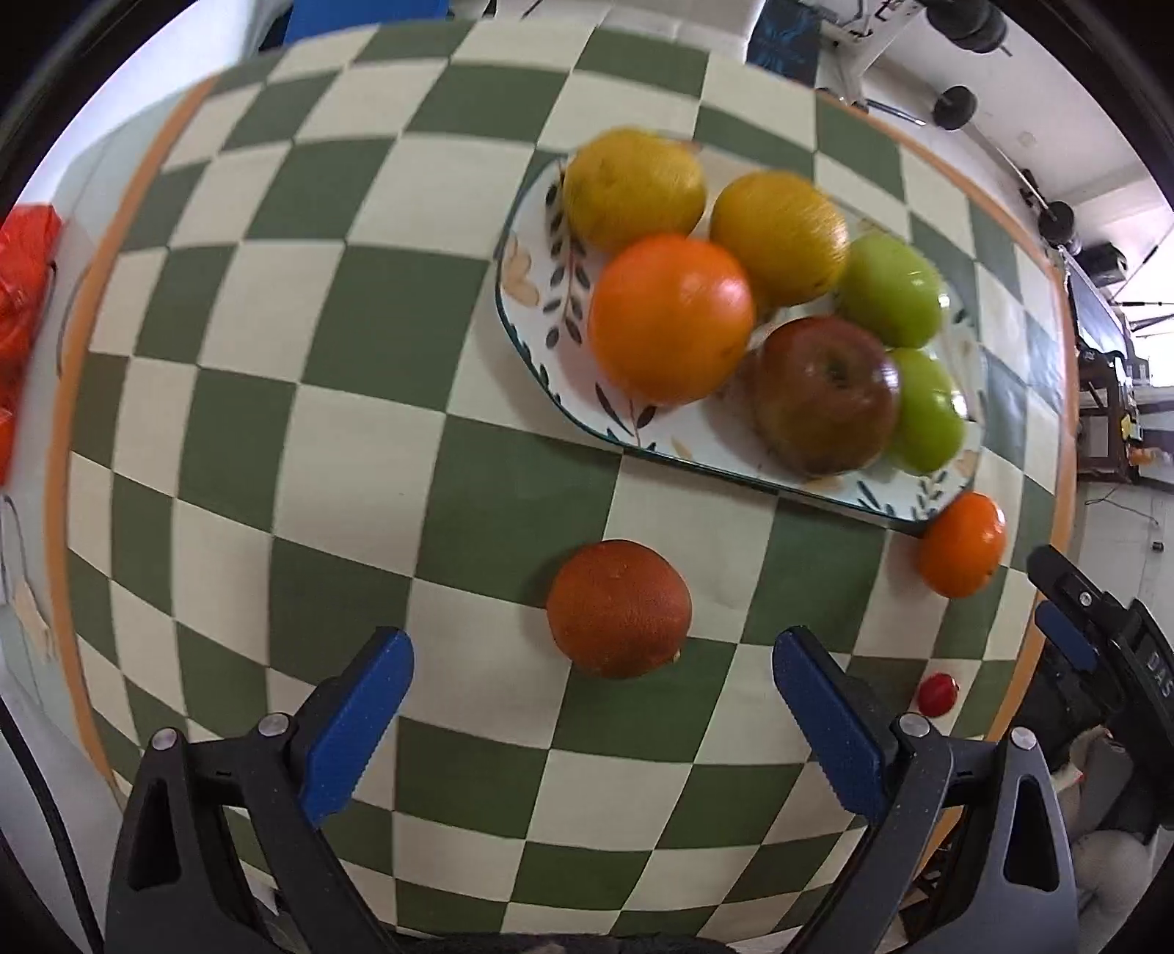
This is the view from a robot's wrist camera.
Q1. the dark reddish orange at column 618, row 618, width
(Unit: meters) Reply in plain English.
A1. Measured across, the dark reddish orange at column 618, row 618 comes to 0.055 m.

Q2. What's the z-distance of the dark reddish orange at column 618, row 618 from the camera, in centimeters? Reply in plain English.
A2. The distance from the camera to the dark reddish orange at column 618, row 618 is 15.0 cm.

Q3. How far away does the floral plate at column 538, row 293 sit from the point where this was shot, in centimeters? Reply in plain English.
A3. The floral plate at column 538, row 293 lies at roughly 16.9 cm from the camera.

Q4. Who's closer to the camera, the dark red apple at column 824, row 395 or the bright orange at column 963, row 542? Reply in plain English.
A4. The dark red apple at column 824, row 395 and the bright orange at column 963, row 542 differ in depth, and the closer of them is the dark red apple.

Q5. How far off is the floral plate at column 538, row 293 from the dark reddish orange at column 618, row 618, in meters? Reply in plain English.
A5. In the real scene, the dark reddish orange at column 618, row 618 and the floral plate at column 538, row 293 are separated by 0.130 m, point to point.

